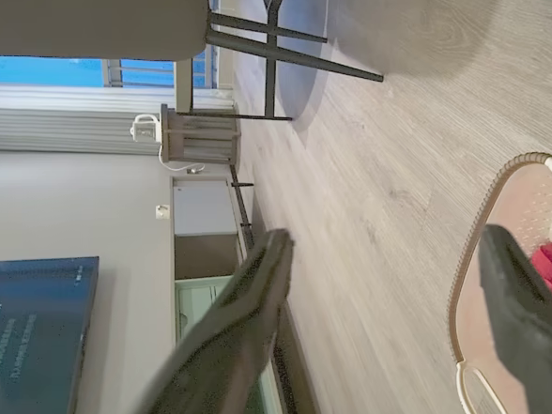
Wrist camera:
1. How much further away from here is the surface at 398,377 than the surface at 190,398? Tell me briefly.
by 984mm
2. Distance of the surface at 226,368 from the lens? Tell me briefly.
About 85mm from the camera.
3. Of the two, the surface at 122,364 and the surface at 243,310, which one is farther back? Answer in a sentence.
The surface at 122,364 is more distant.
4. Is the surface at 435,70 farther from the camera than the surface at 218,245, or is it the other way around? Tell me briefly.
the surface at 218,245
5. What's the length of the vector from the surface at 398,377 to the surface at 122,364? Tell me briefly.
Around 1611mm, point to point.
